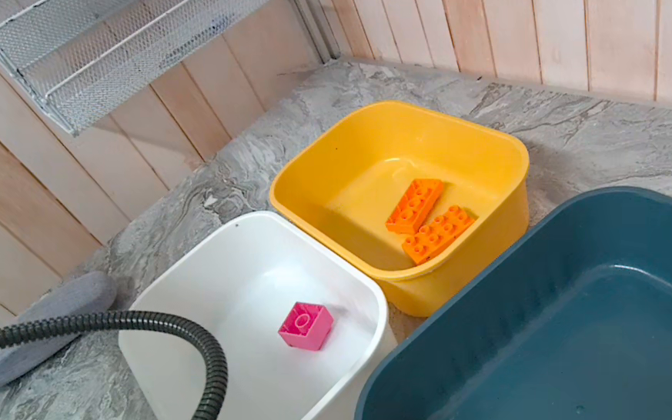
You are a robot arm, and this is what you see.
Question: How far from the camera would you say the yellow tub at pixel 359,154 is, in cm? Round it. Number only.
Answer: 58

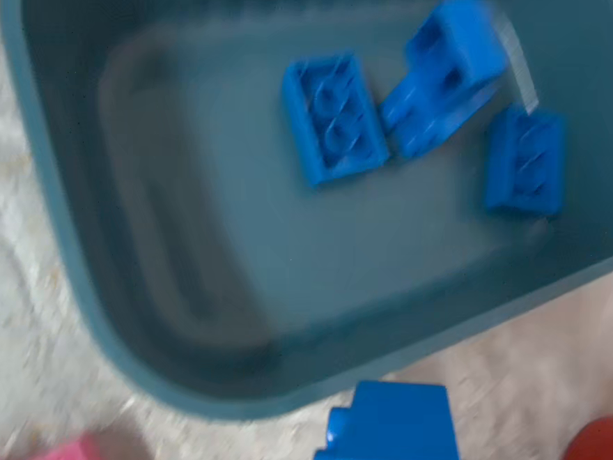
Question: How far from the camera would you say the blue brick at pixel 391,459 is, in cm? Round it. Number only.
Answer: 7

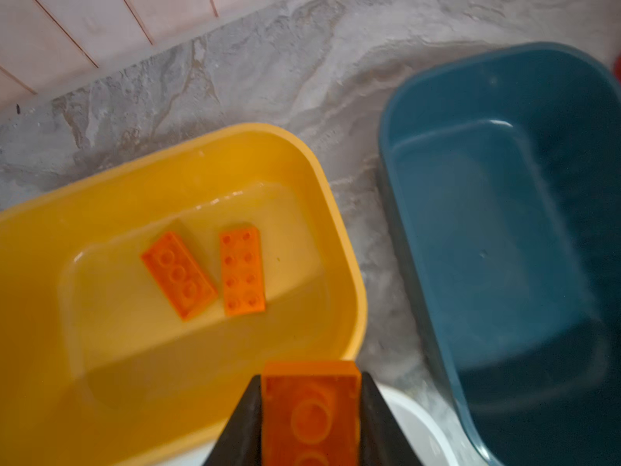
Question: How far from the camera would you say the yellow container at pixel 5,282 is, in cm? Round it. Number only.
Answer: 18

